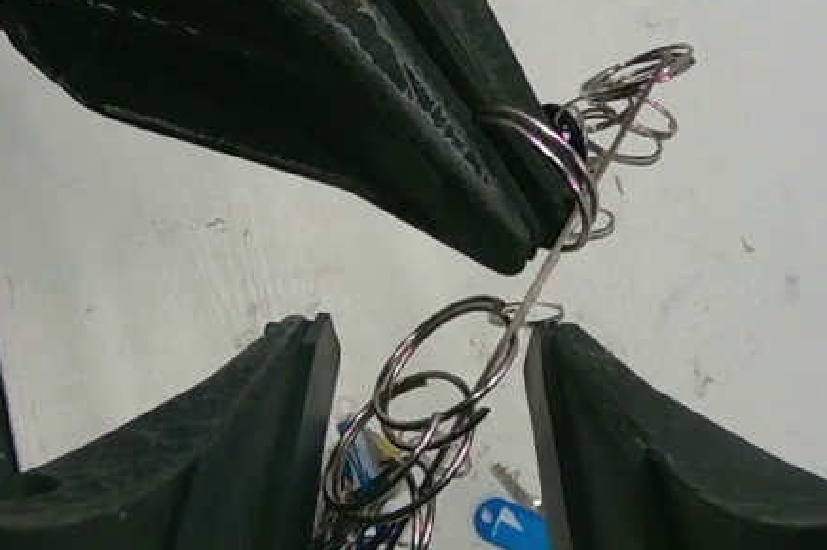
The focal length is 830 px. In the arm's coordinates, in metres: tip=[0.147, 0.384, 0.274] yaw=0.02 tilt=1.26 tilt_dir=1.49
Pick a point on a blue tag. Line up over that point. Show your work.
Blue tag: at (509, 526)
Spot straight below the gripper: (429, 332)
Error right in the image ≈ 0.117 m
Error up in the image ≈ -0.025 m
Image right, in the arm's axes = (cos(yaw), sin(yaw)) = (cos(0.02), sin(0.02)) = (1.000, 0.020)
Image up, in the arm's axes = (-sin(yaw), cos(yaw)) = (-0.020, 1.000)
Move = error right · image right + error up · image up = 0.117 · (1.000, 0.020) + (-0.025) · (-0.020, 1.000) = (0.118, -0.023) m
New position = tip + move = (0.147, 0.384) + (0.118, -0.023) = (0.265, 0.361) m
Distance to move = √(0.118² + (-0.023)²) = 0.120 m
Lined up already (within 0.02 m)? 0.120 ≥ 0.02, so no
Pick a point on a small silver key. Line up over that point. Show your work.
Small silver key: at (503, 475)
Spot straight below the gripper: (429, 332)
Error right in the image ≈ 0.115 m
Error up in the image ≈ 0.000 m
Image right, in the arm's axes = (cos(yaw), sin(yaw)) = (cos(0.02), sin(0.02)) = (1.000, 0.020)
Image up, in the arm's axes = (-sin(yaw), cos(yaw)) = (-0.020, 1.000)
Move = error right · image right + error up · image up = 0.115 · (1.000, 0.020) + 0.000 · (-0.020, 1.000) = (0.115, 0.002) m
New position = tip + move = (0.147, 0.384) + (0.115, 0.002) = (0.262, 0.386) m
Distance to move = √(0.115² + 0.002²) = 0.115 m
Lined up already (within 0.02 m)? 0.115 ≥ 0.02, so no
